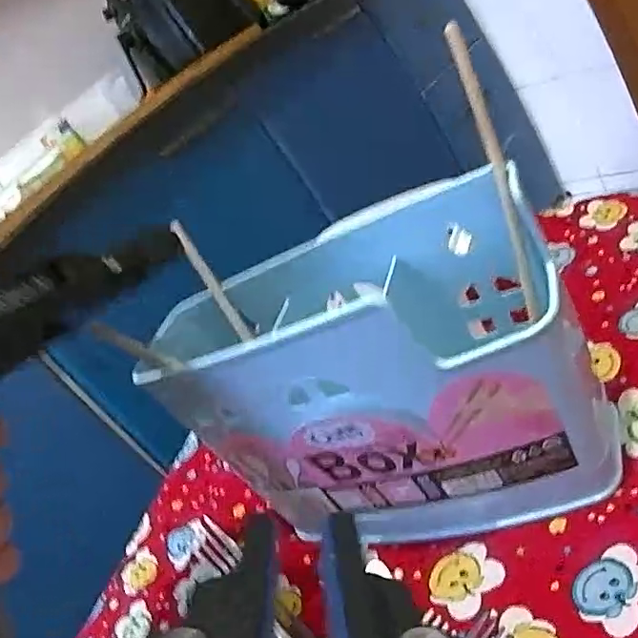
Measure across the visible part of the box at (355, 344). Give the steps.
Physical size ≈ 15.8 cm
Edges: (315, 237), (430, 539)
Apparent size = √((430 − 315)² + (539 − 237)²) = 323 px
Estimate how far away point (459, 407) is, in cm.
21.7
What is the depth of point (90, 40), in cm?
114.1
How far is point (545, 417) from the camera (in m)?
0.21
